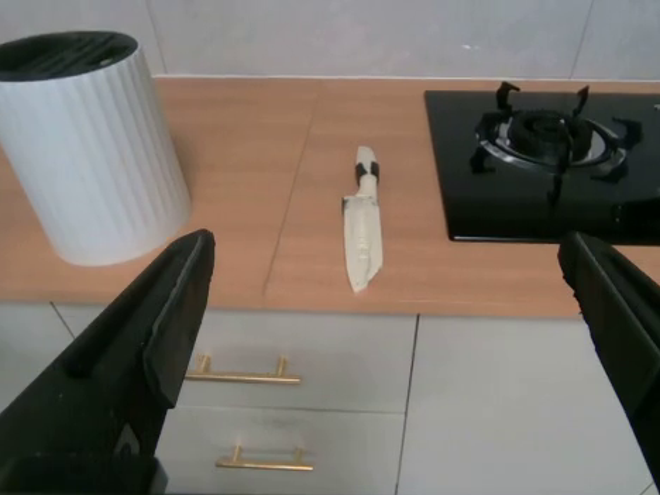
Input: How long would a straight line from the knife to the holder be (inches)?
Output: About 11.2 inches.
Input: how long is the thing, the holder
Report lengths in inches.
Output: It comes to about 9.2 inches.
Input: If I'm looking through this camera, how far away is the knife (inches)?
Output: I'd say 20.4 inches.
Input: Compute the depth of the holder in camera coordinates. Report lengths in inches.
Output: Approximately 16.0 inches.
